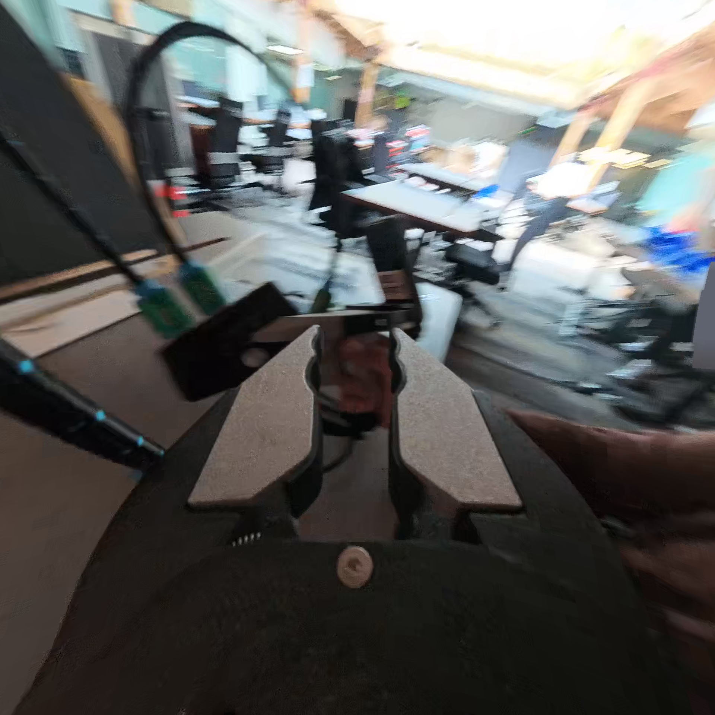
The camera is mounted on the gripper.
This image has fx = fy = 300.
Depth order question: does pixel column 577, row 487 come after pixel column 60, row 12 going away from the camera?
no
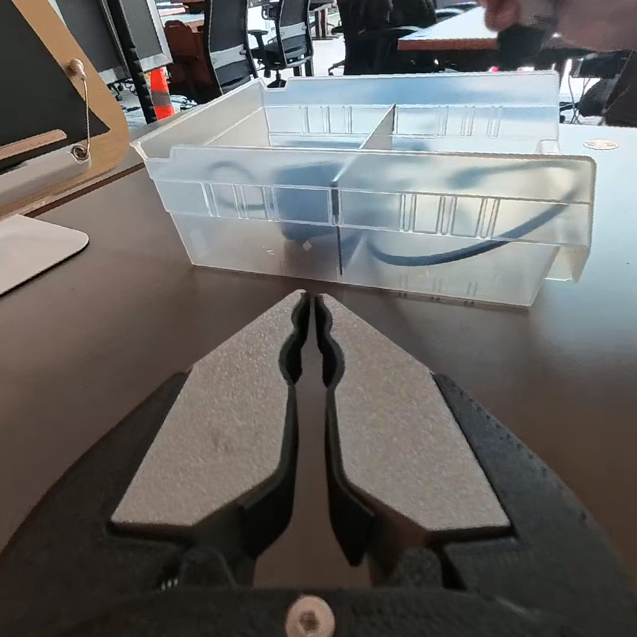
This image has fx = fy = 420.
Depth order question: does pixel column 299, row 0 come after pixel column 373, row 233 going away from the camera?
yes
